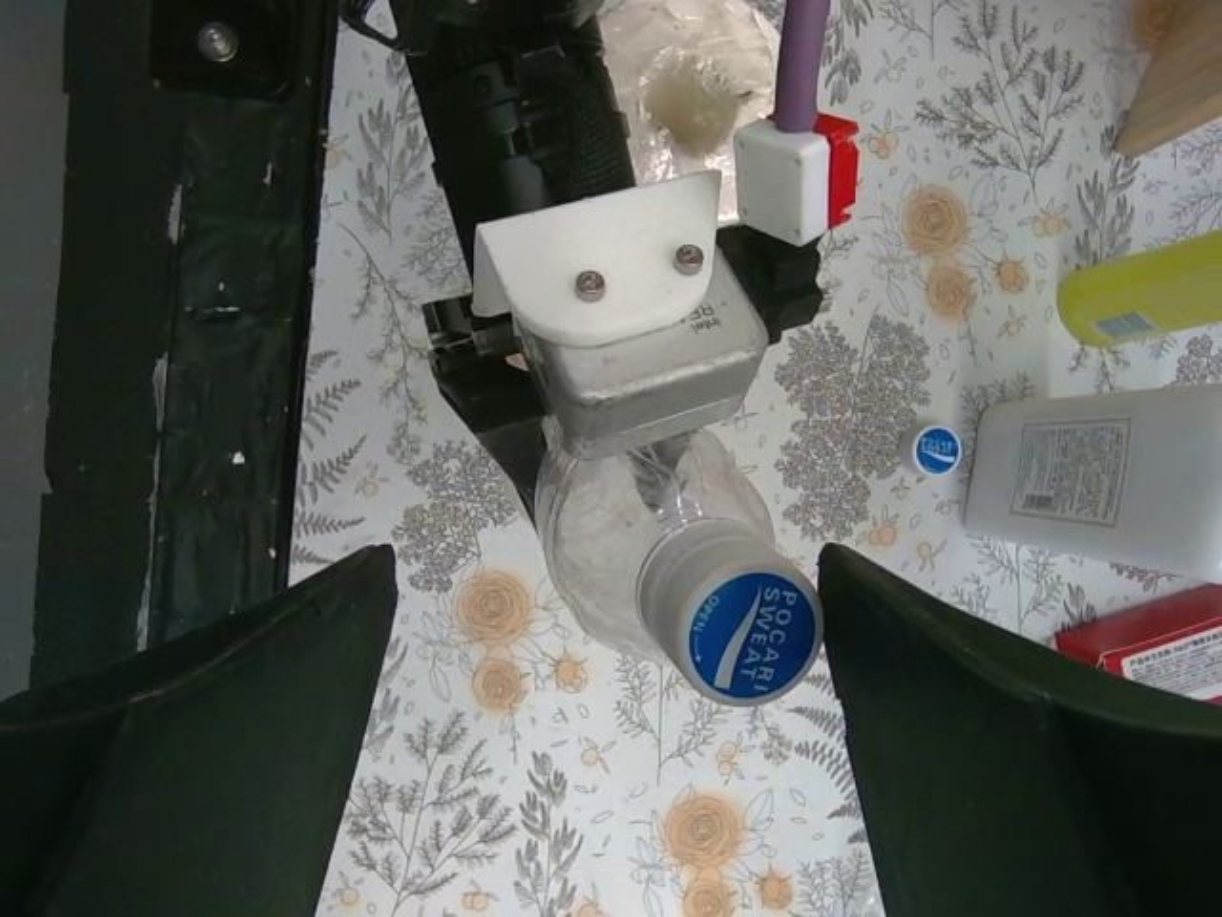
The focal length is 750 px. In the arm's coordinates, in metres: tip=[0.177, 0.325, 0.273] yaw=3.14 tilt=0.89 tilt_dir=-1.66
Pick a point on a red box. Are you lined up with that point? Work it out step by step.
Red box: pixel (1159, 644)
Going straight down, the gripper lands at: (594, 550)
Offset right in the picture ≈ 0.318 m
Offset up in the picture ≈ -0.072 m
Picture right, in the arm's axes = (cos(yaw), sin(yaw)) = (cos(3.14), sin(3.14)) = (-1.000, 0.002)
Picture up, in the arm's axes = (-sin(yaw), cos(yaw)) = (-0.002, -1.000)
Move = offset right · picture right + offset up · picture up = 0.318 · (-1.000, 0.002) + (-0.072) · (-0.002, -1.000) = (-0.318, 0.073) m
Target = tip + move = (0.177, 0.325) + (-0.318, 0.073) = (-0.141, 0.398) m
Length of the move = √((-0.318)² + 0.073²) = 0.326 m
Lined up (within 0.02 m)? 0.326 ≥ 0.02, so no
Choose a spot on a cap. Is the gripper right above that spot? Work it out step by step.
Cap: pixel (732, 612)
Going straight down, the gripper lands at: (594, 550)
Offset right in the picture ≈ 0.022 m
Offset up in the picture ≈ -0.008 m
Picture right, in the arm's axes = (cos(yaw), sin(yaw)) = (cos(3.14), sin(3.14)) = (-1.000, 0.002)
Picture up, in the arm's axes = (-sin(yaw), cos(yaw)) = (-0.002, -1.000)
Move = offset right · picture right + offset up · picture up = 0.022 · (-1.000, 0.002) + (-0.008) · (-0.002, -1.000) = (-0.022, 0.008) m
Target = tip + move = (0.177, 0.325) + (-0.022, 0.008) = (0.155, 0.333) m
Length of the move = √((-0.022)² + 0.008²) = 0.023 m
Lined up (within 0.02 m)? 0.023 ≥ 0.02, so no
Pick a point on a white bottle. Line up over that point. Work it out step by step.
White bottle: pixel (1100, 476)
Going straight down, the gripper lands at: (594, 550)
Offset right in the picture ≈ 0.231 m
Offset up in the picture ≈ 0.017 m
Picture right, in the arm's axes = (cos(yaw), sin(yaw)) = (cos(3.14), sin(3.14)) = (-1.000, 0.002)
Picture up, in the arm's axes = (-sin(yaw), cos(yaw)) = (-0.002, -1.000)
Move = offset right · picture right + offset up · picture up = 0.231 · (-1.000, 0.002) + 0.017 · (-0.002, -1.000) = (-0.231, -0.017) m
Target = tip + move = (0.177, 0.325) + (-0.231, -0.017) = (-0.054, 0.308) m
Length of the move = √((-0.231)² + (-0.017)²) = 0.232 m
Lined up before moving (within 0.02 m)? 0.232 ≥ 0.02, so no
